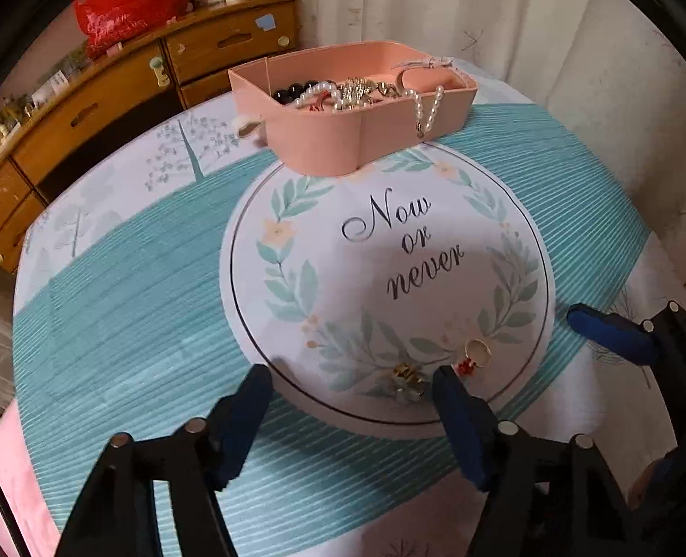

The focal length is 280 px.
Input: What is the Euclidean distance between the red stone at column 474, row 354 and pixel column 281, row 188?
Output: 14.6 centimetres.
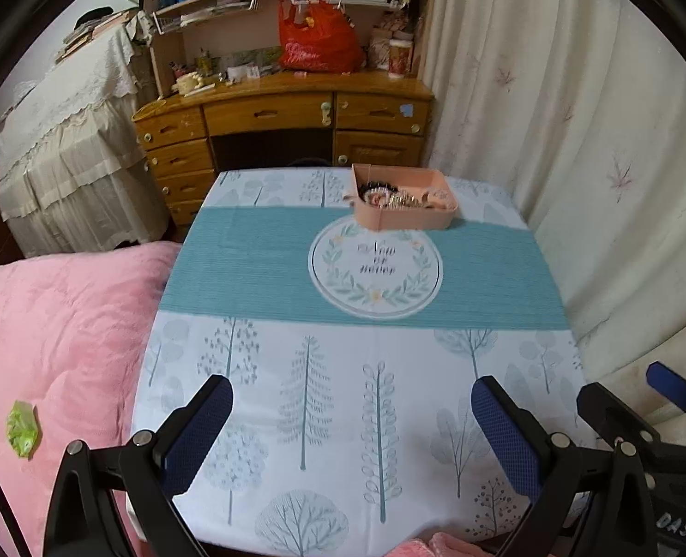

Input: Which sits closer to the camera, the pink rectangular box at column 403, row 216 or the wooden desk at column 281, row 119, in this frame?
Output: The pink rectangular box.
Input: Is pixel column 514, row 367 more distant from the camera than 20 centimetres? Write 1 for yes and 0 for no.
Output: 1
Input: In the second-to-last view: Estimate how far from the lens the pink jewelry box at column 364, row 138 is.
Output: 15.8 centimetres.
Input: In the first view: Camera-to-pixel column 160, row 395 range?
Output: 11.2 centimetres.
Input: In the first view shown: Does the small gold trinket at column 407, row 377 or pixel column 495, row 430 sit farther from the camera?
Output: The small gold trinket at column 407, row 377.
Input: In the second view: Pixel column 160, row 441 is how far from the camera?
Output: 6.1 centimetres.
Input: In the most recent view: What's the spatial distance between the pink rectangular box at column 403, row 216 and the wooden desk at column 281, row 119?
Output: 73.5 centimetres.
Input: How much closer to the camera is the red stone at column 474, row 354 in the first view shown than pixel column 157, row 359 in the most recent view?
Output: 19.1 centimetres.
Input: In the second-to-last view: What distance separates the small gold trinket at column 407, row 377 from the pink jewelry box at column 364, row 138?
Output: 13.7 centimetres.
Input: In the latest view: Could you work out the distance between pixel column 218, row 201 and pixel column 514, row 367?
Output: 58.1 centimetres.
